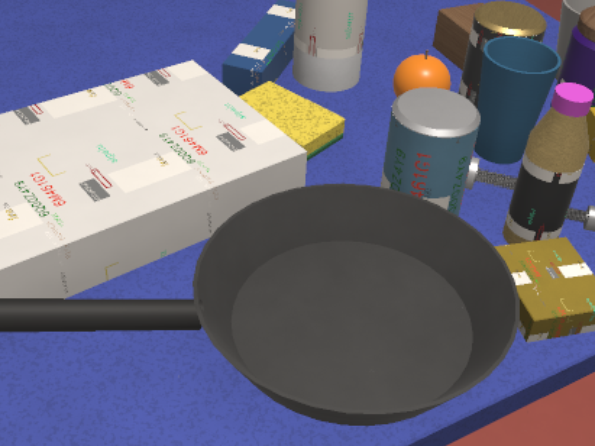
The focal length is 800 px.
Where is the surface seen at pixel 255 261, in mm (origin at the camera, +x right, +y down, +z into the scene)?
(-34, 31, 654)

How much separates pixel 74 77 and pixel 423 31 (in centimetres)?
42.7

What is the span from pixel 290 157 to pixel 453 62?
346 mm

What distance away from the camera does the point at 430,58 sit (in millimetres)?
839

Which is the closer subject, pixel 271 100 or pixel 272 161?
pixel 272 161

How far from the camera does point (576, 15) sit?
865mm

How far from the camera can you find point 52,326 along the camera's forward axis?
21.01 inches

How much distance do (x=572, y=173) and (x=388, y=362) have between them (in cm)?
21.8

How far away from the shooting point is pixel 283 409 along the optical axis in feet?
1.814

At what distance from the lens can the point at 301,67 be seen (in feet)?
2.889

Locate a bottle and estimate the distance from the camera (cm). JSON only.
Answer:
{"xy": [550, 168], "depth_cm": 63.4}

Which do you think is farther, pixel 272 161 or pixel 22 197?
pixel 272 161

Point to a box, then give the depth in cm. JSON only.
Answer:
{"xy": [262, 51], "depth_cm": 87.2}

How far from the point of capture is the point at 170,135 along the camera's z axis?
0.709 m

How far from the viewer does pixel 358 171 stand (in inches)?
30.43

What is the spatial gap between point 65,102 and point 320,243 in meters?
0.266

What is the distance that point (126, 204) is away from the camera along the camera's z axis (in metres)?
0.633

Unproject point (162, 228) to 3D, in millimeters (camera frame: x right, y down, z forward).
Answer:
(-106, 4, 647)
